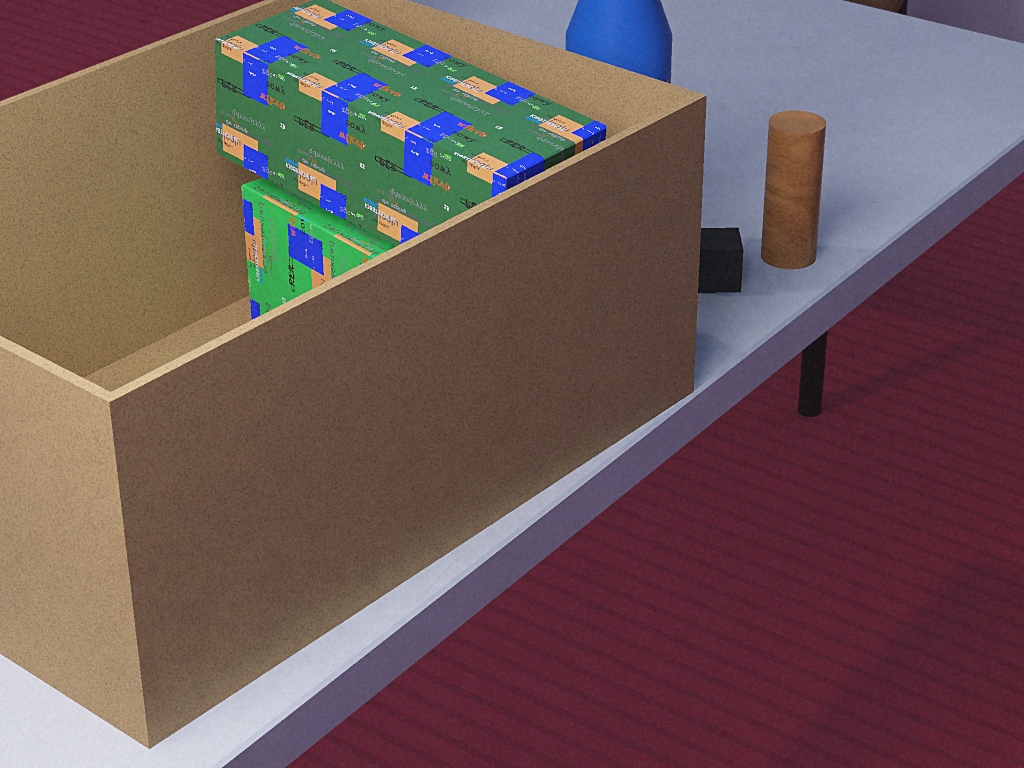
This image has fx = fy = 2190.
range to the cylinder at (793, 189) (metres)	1.3
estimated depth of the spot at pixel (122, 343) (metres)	1.2
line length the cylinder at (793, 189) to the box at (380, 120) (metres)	0.3
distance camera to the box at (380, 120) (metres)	1.1
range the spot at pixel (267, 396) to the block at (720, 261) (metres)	0.4
